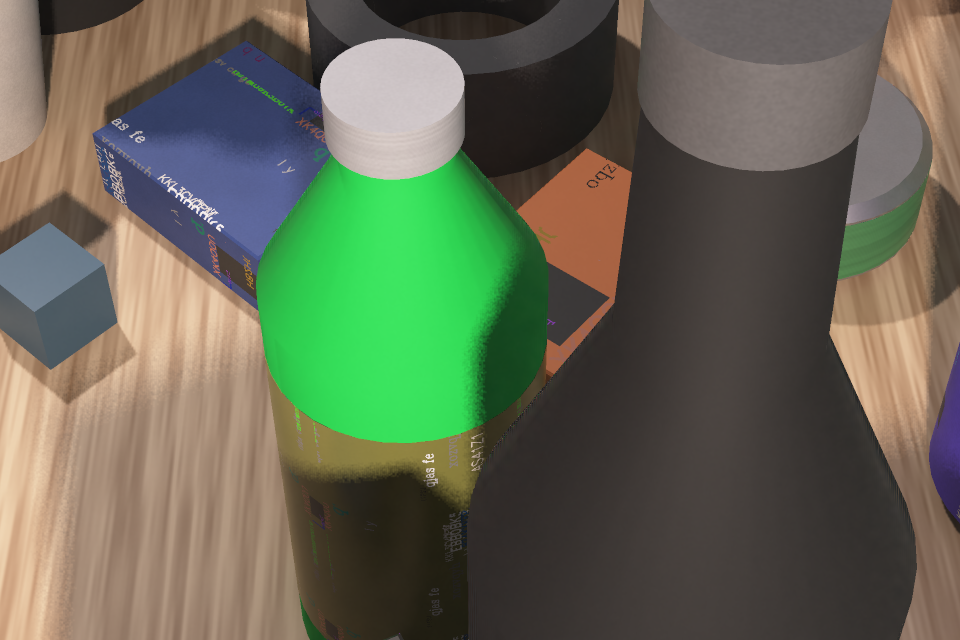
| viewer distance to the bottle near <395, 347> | 391 millimetres. |
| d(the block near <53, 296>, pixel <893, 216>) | 268 millimetres. |
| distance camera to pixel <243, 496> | 540 millimetres. |
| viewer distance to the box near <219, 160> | 597 millimetres. |
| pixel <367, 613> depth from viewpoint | 465 millimetres. |
